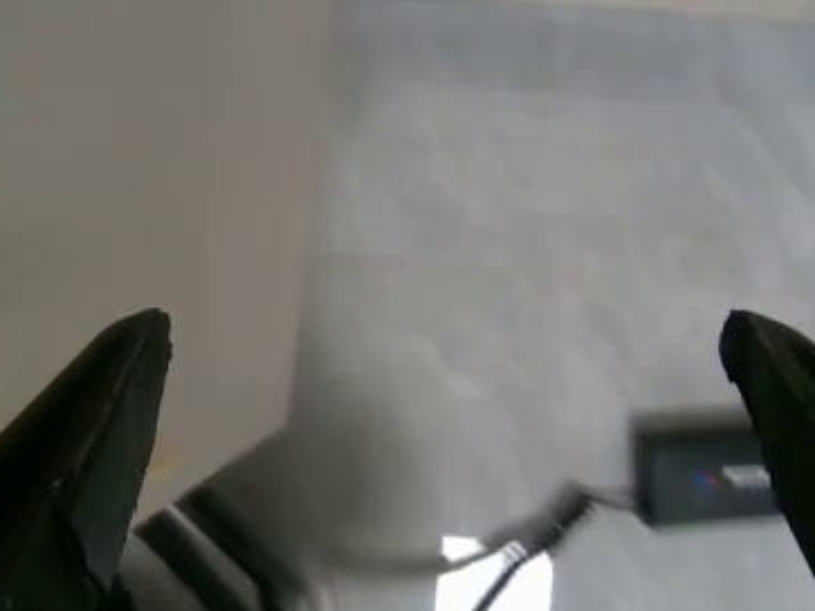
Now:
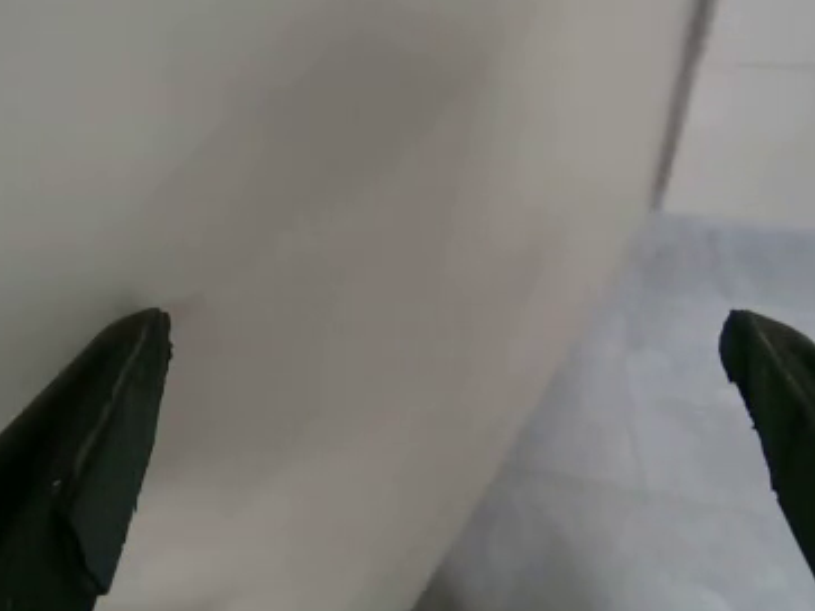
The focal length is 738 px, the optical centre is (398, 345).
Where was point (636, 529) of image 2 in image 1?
[354, 292]
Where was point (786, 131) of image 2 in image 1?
out of view
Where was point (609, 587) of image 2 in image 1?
[335, 344]
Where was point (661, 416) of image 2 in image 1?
[370, 191]
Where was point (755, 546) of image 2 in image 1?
[452, 293]
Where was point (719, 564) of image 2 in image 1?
[424, 312]
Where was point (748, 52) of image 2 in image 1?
out of view
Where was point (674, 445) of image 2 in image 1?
[382, 216]
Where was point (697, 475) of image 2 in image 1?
[402, 239]
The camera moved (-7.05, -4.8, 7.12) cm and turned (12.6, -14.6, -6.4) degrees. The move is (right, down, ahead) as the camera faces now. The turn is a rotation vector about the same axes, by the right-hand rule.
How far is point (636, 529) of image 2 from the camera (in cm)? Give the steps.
In image 1: (354, 292)
Lens distortion: small
Corrected for the turn = (354, 292) rotated by (-12.6, 14.6, 6.4) degrees = (542, 462)
Disparity in x = 542 - 636 = -94 px
Pixels from centre = 542 - 398 = 144 px
Depth = (focal length * move right - pixels from centre * move ahead) / disparity = (738 * (-7.05) - 144 * 7.12) / (-94) = (-5202.9 - 1025.28) / (-94) = -6228.18 / (-94) = 66.3 cm
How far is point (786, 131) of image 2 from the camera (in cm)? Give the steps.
In image 1: out of view, so can't triangulate
Estimated depth ≈ 46.3 cm
